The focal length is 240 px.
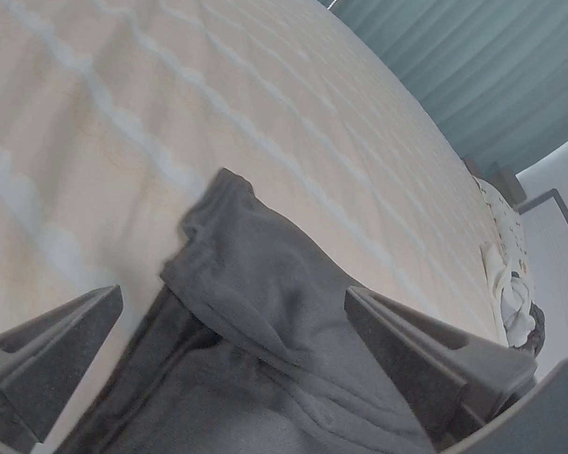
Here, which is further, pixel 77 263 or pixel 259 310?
pixel 259 310

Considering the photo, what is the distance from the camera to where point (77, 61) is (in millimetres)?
96

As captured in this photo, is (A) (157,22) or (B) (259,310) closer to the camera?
(B) (259,310)

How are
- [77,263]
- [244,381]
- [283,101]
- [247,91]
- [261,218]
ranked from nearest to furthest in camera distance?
[77,263], [244,381], [261,218], [247,91], [283,101]

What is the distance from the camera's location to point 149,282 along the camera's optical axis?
10.5 centimetres

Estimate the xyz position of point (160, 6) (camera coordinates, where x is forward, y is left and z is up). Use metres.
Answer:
(0.166, 0.121, 0.230)

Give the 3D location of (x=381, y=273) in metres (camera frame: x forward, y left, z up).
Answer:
(0.237, -0.094, -0.046)

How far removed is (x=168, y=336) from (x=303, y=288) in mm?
80

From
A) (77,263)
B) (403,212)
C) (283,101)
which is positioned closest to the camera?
(77,263)

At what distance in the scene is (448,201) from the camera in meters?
0.541

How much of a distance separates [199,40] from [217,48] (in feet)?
0.070

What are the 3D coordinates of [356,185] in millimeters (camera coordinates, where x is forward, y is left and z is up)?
(261, -78, 43)

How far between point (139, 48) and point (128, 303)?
18.6 cm

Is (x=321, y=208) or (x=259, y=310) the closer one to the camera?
(x=259, y=310)

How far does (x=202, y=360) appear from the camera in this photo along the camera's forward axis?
4.03 inches

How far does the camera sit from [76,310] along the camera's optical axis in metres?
0.061

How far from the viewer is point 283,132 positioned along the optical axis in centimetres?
21.1

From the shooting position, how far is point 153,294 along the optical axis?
10.4 cm

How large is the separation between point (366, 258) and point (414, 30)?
1480 millimetres

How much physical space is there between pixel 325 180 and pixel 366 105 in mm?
274

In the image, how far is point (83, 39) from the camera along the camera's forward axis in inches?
4.00

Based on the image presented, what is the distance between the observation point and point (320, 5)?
70.7 centimetres

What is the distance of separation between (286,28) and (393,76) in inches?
28.04
